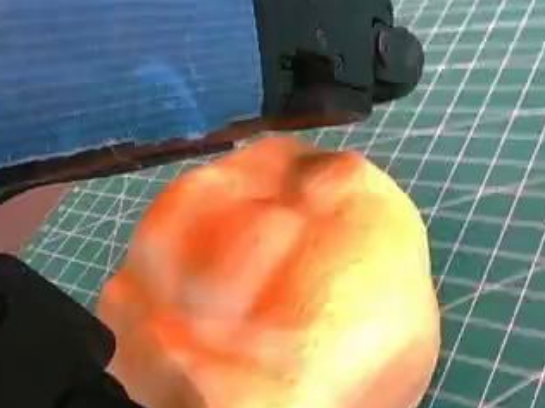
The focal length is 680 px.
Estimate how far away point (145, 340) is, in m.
0.136
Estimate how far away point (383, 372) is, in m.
0.128
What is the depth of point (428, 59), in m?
0.223
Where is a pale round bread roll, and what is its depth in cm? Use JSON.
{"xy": [269, 307], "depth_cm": 12.7}
